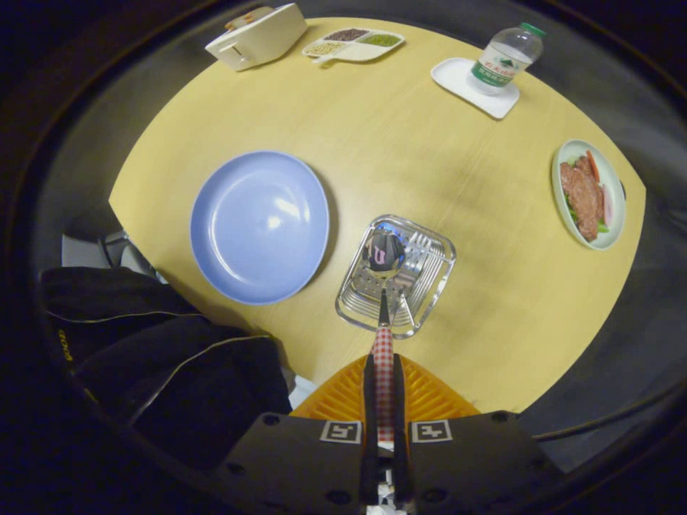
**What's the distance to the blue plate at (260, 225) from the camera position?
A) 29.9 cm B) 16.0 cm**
A

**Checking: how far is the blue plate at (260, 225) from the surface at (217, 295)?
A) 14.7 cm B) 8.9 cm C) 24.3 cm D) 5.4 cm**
A

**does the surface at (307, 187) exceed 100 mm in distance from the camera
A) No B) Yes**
B

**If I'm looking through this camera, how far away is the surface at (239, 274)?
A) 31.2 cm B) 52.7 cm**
A

